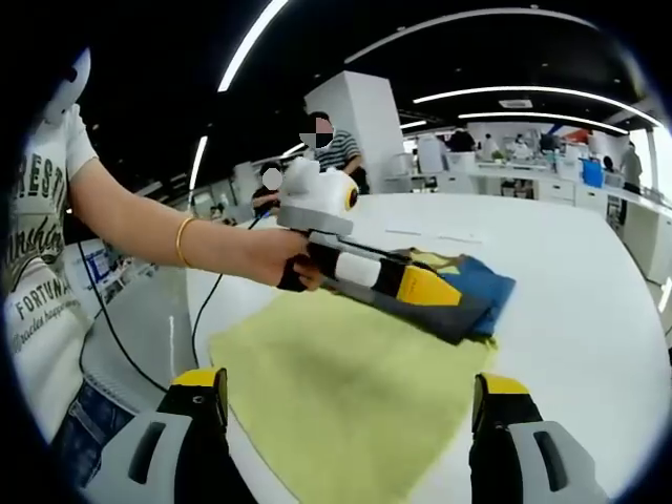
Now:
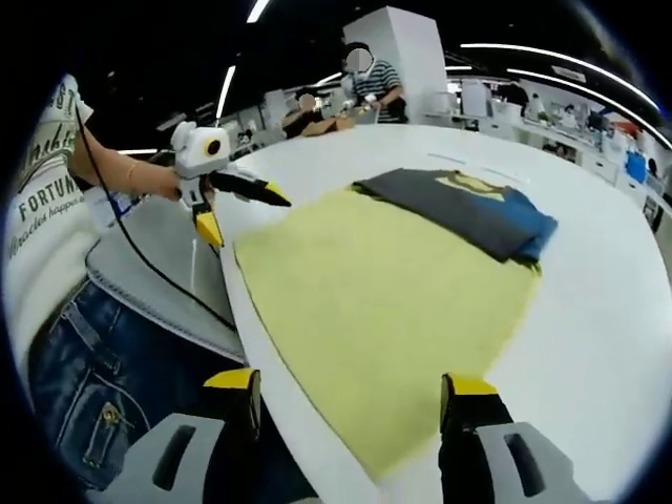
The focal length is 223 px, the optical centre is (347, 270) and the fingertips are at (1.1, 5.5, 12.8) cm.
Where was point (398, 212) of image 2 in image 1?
[353, 305]
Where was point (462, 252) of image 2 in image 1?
[416, 341]
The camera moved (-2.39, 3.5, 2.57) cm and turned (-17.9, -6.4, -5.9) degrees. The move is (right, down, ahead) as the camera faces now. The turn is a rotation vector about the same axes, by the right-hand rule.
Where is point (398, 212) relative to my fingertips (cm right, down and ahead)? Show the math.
Same point in image 1: (353, 305)
Lens distortion: too large to triangulate
Estimated depth: about 29.8 cm
Right of the camera: about 7.1 cm
Down from the camera: about -8.0 cm
Offset = (right, down, depth) - fingertips = (7.1, -8.0, 29.8) - (1.1, 5.5, 12.8) = (6.0, -13.5, 17.0) cm
Is that point where the fingertips would close? no
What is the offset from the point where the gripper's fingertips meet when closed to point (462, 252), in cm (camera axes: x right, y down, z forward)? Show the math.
Same point in image 1: (416, 341)
Lens distortion: too large to triangulate
Estimated depth: about 21.5 cm
Right of the camera: about 12.2 cm
Down from the camera: about -1.9 cm
Offset = (right, down, depth) - fingertips = (12.2, -1.9, 21.5) - (1.1, 5.5, 12.8) = (11.1, -7.4, 8.7) cm
Is that point where the fingertips would close? no
